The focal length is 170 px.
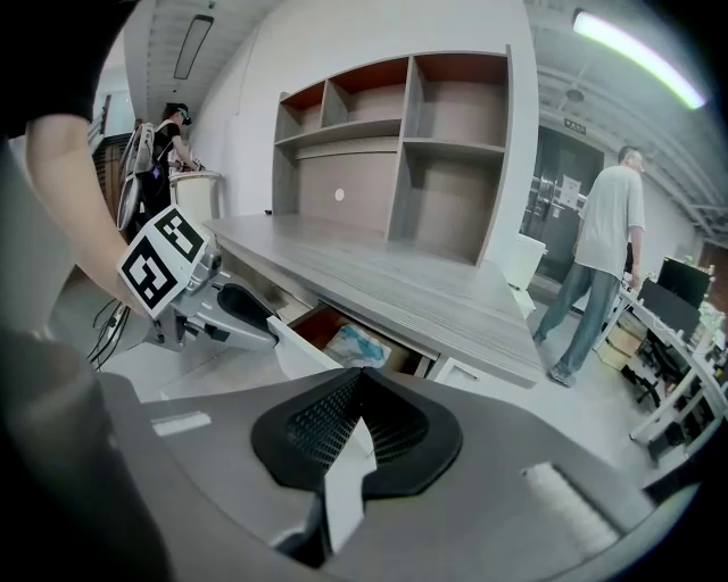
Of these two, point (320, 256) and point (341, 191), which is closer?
point (320, 256)

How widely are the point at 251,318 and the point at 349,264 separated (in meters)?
0.174

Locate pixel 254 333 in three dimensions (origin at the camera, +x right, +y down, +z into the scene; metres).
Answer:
(-0.127, 0.055, 0.174)

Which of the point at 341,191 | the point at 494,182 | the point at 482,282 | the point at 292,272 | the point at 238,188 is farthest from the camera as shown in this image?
the point at 238,188

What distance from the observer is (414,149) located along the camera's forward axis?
395 millimetres

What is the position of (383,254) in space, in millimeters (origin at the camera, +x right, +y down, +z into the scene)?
(39, -66, 351)

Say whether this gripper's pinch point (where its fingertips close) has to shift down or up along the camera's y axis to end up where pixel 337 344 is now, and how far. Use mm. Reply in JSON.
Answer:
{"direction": "down", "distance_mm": 43}

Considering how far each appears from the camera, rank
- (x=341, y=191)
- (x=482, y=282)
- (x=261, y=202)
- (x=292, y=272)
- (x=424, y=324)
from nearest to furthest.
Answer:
(x=424, y=324) < (x=292, y=272) < (x=482, y=282) < (x=341, y=191) < (x=261, y=202)

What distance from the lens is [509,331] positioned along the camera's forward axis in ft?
0.523

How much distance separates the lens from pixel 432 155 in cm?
41.1

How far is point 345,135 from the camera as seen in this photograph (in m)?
0.502

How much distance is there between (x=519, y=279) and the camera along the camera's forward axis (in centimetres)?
73.3

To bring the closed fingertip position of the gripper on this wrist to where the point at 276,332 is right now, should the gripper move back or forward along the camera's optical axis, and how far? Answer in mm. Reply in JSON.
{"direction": "forward", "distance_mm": 87}

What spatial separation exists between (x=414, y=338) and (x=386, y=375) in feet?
0.235

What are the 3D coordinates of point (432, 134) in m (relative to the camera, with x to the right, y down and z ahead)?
(0.210, -0.467, 0.407)

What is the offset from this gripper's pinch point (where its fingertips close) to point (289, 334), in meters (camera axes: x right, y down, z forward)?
(-0.078, 0.003, 0.074)

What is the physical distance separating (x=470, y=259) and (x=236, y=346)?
0.527 metres

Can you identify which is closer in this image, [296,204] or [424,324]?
[424,324]

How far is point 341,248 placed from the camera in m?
0.356

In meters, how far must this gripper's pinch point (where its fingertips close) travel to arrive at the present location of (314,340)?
0.205

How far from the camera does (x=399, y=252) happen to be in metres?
0.375

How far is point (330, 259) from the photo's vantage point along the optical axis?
0.944ft

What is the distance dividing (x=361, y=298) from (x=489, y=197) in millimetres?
486

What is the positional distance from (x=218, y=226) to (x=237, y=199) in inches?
44.54

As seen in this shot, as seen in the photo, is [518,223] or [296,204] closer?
[518,223]

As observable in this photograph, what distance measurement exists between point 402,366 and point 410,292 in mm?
129

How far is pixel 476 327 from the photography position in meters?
0.162
